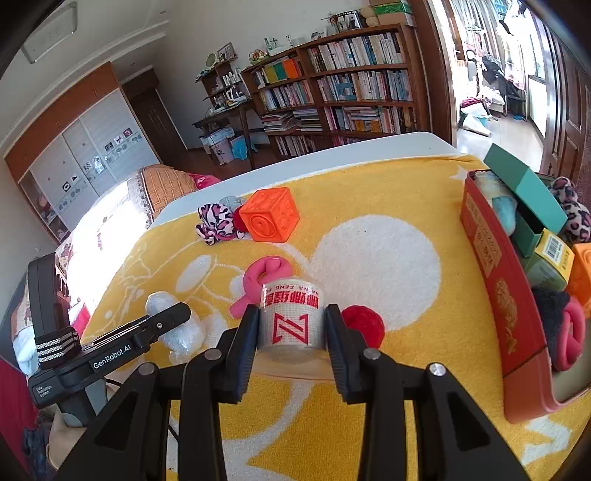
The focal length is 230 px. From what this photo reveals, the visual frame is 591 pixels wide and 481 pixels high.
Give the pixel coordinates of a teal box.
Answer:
[528,199]

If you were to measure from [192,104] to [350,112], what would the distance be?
10.237 feet

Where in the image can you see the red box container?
(506,321)

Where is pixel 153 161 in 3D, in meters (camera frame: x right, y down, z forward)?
(-2.275, -1.514, 3.059)

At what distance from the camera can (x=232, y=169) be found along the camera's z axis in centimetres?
263.4

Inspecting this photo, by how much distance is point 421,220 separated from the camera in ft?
0.779

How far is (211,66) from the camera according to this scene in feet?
6.461

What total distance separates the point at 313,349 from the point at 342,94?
5.705 ft

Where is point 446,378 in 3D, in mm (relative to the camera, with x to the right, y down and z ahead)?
(55, 44, 57)

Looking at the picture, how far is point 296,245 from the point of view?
28.0 centimetres

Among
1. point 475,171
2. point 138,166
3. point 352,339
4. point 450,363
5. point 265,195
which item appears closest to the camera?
point 352,339

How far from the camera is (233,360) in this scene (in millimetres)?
74

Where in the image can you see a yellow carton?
(550, 255)

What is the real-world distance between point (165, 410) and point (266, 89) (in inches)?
93.02

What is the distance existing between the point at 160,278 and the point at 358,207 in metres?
0.331

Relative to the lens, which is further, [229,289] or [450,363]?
[229,289]

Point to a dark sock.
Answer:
(550, 306)

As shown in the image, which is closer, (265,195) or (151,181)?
(265,195)

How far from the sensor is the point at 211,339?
0.215 m

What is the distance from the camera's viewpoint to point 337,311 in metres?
0.107

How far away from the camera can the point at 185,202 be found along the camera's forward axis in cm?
57.9
